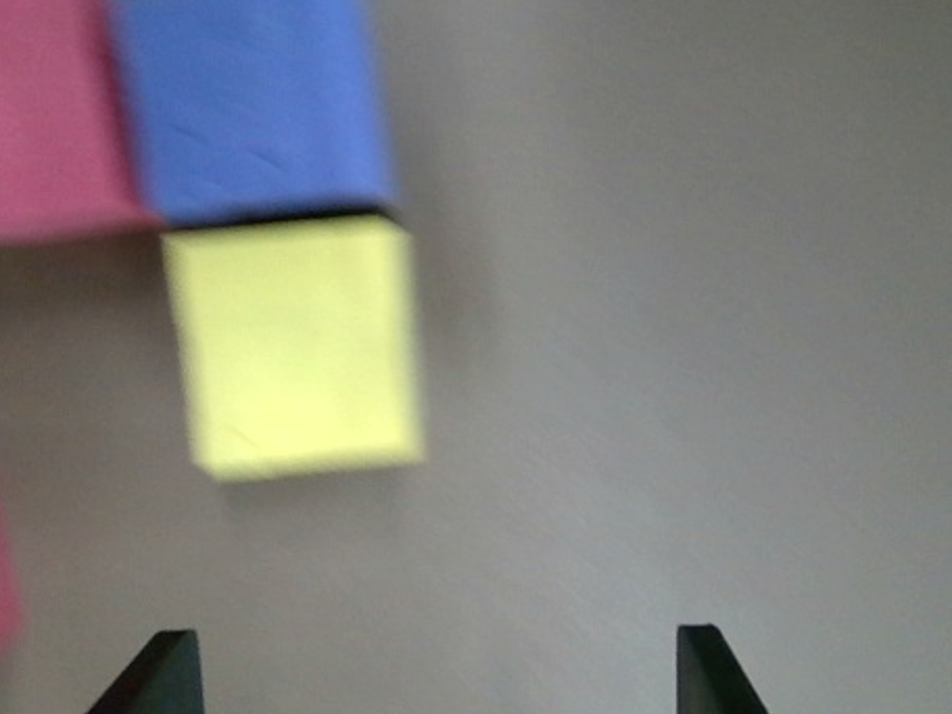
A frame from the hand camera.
[request] Let me know whether the yellow block near [291, 312] exceeds 110mm in width.
[reply] No.
[request] For this image, determine the depth of the yellow block near [291, 312]. Roughly is fine.
[reply] 218mm.
